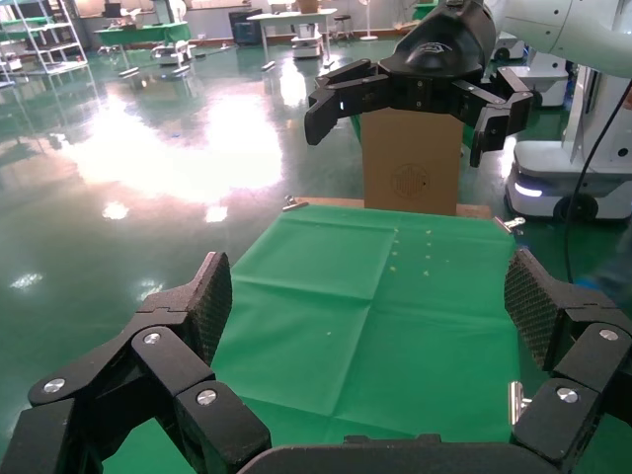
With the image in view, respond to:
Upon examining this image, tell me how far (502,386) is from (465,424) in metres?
0.099

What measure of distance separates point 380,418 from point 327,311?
0.231 metres

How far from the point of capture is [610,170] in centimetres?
196.3

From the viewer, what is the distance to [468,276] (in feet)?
2.820

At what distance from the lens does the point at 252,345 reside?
2.323 ft

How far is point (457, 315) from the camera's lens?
2.504 feet

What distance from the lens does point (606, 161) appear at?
1.959 m

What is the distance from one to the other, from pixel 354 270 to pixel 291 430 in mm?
377

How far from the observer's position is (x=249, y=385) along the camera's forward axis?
2.091 ft

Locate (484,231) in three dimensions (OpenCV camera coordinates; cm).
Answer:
(40.3, -1.3, 100.4)

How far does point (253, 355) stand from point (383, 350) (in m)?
0.210

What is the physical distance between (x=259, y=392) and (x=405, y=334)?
261 mm

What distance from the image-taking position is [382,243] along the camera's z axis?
37.83 inches

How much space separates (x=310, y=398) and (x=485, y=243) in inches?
22.38

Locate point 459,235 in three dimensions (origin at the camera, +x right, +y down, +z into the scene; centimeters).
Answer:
(33.7, -0.3, 98.7)

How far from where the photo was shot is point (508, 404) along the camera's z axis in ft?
1.983

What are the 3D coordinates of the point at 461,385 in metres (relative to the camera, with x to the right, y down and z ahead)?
(0.220, 0.225, 0.633)

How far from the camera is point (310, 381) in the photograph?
0.639 meters
